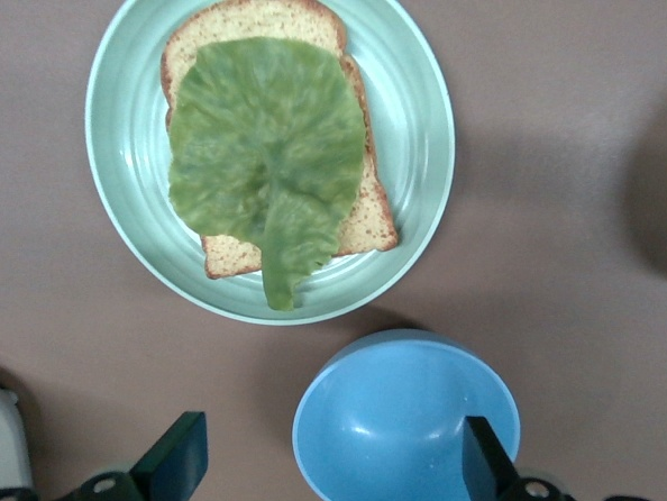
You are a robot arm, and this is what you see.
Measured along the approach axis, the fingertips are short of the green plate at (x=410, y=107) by 9.2 cm.
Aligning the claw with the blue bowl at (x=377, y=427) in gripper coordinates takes 2.1 cm to the right and 6.0 cm down.
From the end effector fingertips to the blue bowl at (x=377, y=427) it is 15.5 cm.
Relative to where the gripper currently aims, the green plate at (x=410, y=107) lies 3.7 cm to the right and 14.8 cm up.
